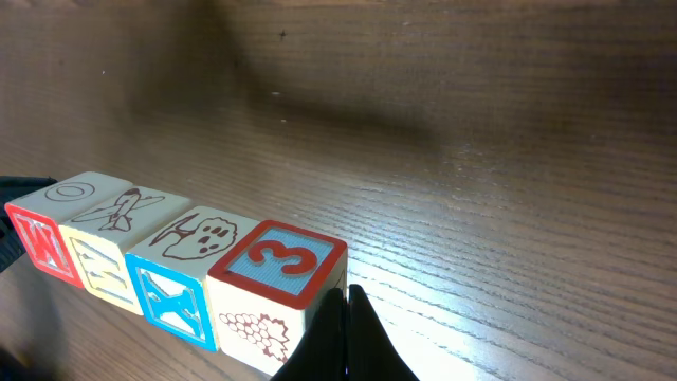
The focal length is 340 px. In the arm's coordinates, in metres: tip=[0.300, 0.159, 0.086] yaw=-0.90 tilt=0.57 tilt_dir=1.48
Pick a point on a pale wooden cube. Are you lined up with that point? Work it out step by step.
Pale wooden cube: pixel (271, 279)
Spot straight below the gripper: (413, 248)
Error right in the picture ~ -0.013 m
Error up in the picture ~ 0.011 m (measured parallel to the ground, though from here the point appears below the landing spot)
Picture right, in the arm's axes = (cos(yaw), sin(yaw)) = (cos(-0.90), sin(-0.90)) = (0.622, -0.783)
Picture up, in the arm's axes = (-sin(yaw), cos(yaw)) = (0.783, 0.622)
Move = error right * picture right + error up * picture up = -0.013 * (0.622, -0.783) + 0.011 * (0.783, 0.622) = (0.001, 0.017) m
Goal = tip + move = (0.300, 0.159) + (0.001, 0.017) = (0.301, 0.176) m
Length of the move = sqrt(0.001**2 + 0.017**2) = 0.017 m
Lined up (within 0.02 m)? 0.017 < 0.02, so yes
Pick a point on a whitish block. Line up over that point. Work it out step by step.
Whitish block: pixel (102, 233)
Spot straight below the gripper: (413, 248)
Error right in the picture ~ -0.076 m
Error up in the picture ~ 0.019 m
Picture right, in the arm's axes = (cos(yaw), sin(yaw)) = (cos(-0.90), sin(-0.90)) = (0.622, -0.783)
Picture up, in the arm's axes = (-sin(yaw), cos(yaw)) = (0.783, 0.622)
Move = error right * picture right + error up * picture up = -0.076 * (0.622, -0.783) + 0.019 * (0.783, 0.622) = (-0.032, 0.071) m
Goal = tip + move = (0.300, 0.159) + (-0.032, 0.071) = (0.268, 0.230) m
Length of the move = sqrt((-0.032)**2 + 0.071**2) = 0.078 m
Lined up before moving (within 0.02 m)? 0.078 >= 0.02, so no
